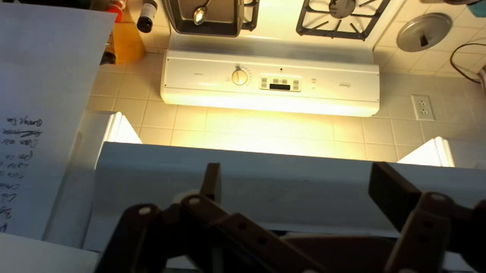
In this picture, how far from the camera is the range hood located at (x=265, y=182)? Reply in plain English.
Depth: 17.4 in.
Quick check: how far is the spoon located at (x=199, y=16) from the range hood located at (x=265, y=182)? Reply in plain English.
Roughly 27.4 in in a straight line.
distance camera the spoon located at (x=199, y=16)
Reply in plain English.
The spoon located at (x=199, y=16) sits about 36.2 in away.
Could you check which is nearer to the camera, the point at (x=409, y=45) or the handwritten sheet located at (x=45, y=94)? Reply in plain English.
The handwritten sheet located at (x=45, y=94) is in front.
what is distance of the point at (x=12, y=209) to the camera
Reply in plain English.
Around 20.8 in.
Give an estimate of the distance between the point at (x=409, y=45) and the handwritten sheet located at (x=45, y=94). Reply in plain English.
Around 44.6 in.
